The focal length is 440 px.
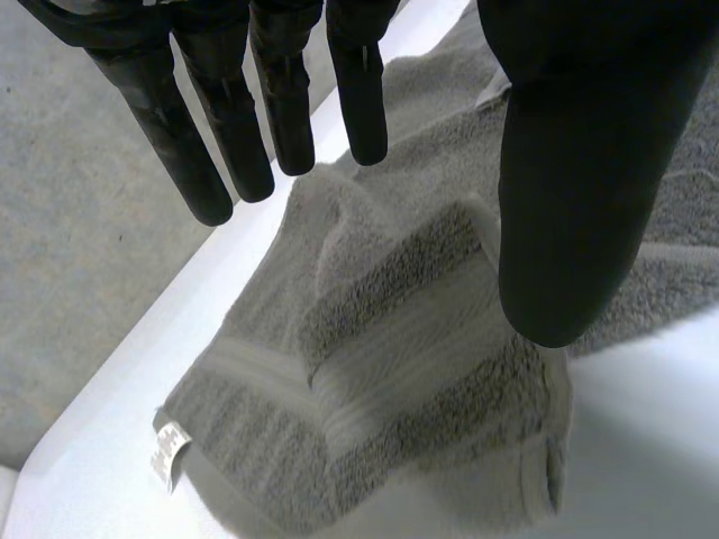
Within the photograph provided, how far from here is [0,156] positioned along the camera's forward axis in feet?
1.900

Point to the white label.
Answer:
[169, 458]

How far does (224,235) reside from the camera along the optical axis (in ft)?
2.254

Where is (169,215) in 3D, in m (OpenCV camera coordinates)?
(-0.303, -0.092, 0.696)

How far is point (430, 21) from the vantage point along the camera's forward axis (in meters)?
0.705

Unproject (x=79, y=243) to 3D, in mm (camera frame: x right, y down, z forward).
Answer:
(-412, -44, 641)

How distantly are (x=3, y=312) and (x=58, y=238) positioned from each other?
0.125 meters

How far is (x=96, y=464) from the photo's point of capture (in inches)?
20.28

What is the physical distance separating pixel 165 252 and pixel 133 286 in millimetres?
73

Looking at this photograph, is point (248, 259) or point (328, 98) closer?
point (248, 259)

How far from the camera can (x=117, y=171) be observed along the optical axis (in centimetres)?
65.0

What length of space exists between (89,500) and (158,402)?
0.122 m

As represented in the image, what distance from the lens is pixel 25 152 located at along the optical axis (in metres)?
0.591

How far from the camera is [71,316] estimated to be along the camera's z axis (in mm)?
652

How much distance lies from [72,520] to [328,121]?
606mm

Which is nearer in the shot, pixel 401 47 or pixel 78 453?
pixel 78 453

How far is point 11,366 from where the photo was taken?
24.63 inches
